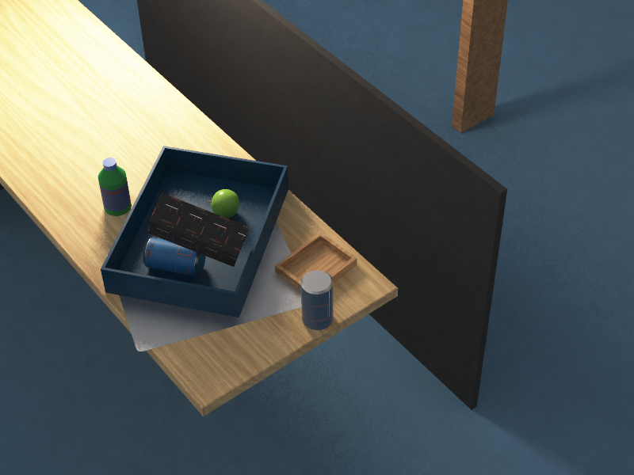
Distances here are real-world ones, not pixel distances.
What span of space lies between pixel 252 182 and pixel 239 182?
0.105 ft

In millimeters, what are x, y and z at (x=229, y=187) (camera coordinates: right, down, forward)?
(-204, -117, 2791)

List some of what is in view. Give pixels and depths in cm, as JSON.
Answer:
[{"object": "can", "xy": [317, 300], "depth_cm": 242.0}]

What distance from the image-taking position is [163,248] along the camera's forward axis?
2.57m

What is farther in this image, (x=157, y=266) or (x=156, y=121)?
(x=156, y=121)

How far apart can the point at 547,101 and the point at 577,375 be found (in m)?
1.16

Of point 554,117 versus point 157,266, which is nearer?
point 157,266

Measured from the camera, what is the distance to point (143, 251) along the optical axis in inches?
104.43

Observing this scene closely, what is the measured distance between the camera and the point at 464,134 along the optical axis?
393.6cm

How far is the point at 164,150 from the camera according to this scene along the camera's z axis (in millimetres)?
2780

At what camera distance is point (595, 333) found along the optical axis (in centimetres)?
334.9

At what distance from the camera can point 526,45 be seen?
4.26m

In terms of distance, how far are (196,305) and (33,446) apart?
861 millimetres

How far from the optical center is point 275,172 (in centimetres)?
274.8

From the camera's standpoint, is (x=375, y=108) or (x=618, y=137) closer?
(x=375, y=108)

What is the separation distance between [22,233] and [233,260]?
133.6 cm

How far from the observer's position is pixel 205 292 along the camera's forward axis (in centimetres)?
248.8

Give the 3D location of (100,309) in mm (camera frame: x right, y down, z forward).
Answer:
(-622, 206, 3435)
